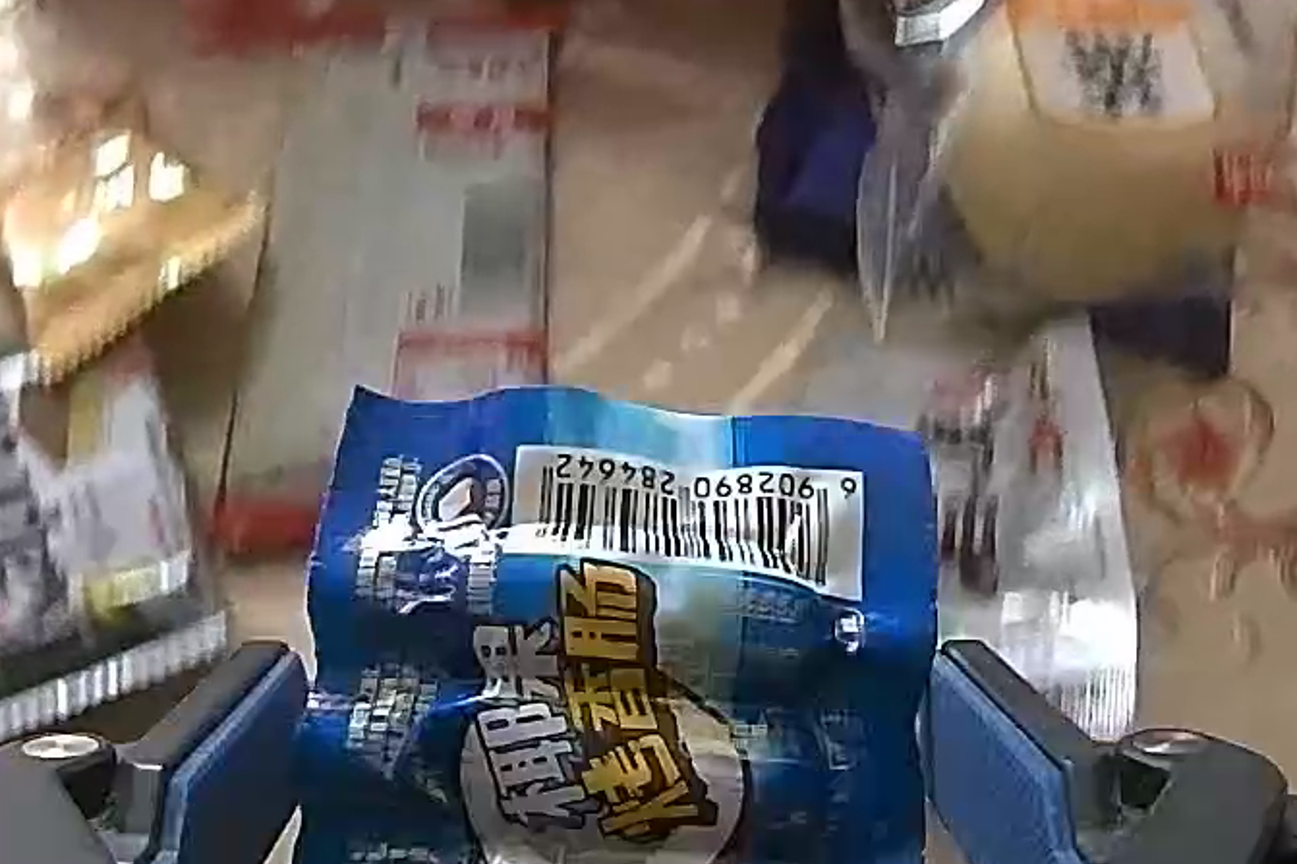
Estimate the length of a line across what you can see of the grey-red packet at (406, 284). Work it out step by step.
Physical size ≈ 5.5 cm
Edges: (265, 273), (546, 296)
Size in pixels = sqrt((546 - 265)^2 + (296 - 273)^2) = 282 px
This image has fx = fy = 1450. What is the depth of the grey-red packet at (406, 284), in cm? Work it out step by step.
Distance from the camera = focal length * physical size / size in pixels = 1450 * 5.5 / 282 = 28.3 cm
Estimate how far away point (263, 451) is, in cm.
24.9
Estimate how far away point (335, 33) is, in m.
0.322
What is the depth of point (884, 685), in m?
0.127
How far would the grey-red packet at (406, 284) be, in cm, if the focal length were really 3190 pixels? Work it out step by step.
Distance from the camera = focal length * physical size / size in pixels = 3190 * 5.5 / 282 = 62.2 cm
